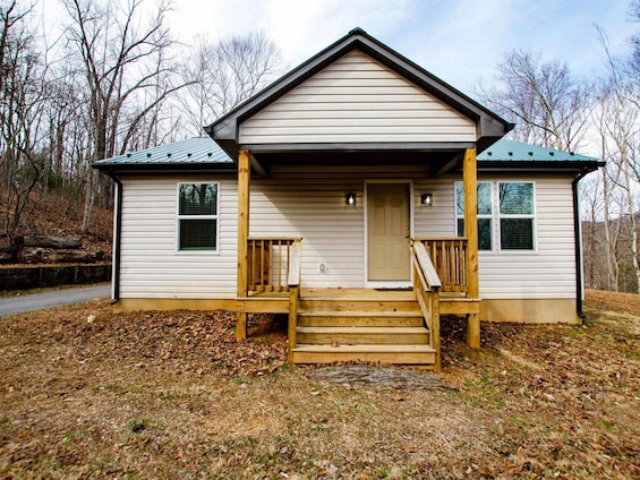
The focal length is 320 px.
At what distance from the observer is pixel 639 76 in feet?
52.8

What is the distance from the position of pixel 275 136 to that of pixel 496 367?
486 cm

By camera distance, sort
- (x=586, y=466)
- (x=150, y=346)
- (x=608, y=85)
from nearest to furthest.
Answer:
(x=586, y=466), (x=150, y=346), (x=608, y=85)

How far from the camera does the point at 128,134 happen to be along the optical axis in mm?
19633

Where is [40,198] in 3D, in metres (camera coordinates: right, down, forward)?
(-16.45, -2.43, 18.40)

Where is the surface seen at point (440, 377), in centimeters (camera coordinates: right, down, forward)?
(155, 178, 411)

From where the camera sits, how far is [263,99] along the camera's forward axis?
16.8ft

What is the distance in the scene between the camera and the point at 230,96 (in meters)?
23.1

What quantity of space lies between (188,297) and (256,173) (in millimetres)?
3109

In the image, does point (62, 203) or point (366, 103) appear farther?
point (62, 203)

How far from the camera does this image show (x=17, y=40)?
14.2m

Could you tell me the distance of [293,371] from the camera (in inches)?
166

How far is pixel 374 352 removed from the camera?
436 centimetres

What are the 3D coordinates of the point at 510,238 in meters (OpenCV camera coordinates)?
(4.17, -0.04, 6.97)

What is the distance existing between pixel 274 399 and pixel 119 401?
1.67m

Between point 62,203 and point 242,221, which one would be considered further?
point 62,203

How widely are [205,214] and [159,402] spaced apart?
4.45m

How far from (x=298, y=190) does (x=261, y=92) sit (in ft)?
7.69

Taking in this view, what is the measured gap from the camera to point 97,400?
340 centimetres

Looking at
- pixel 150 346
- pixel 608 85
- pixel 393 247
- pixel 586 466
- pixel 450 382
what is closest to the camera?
pixel 586 466

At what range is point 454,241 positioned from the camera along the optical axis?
5217 millimetres

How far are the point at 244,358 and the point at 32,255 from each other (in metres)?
12.8

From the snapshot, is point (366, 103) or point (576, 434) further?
point (366, 103)
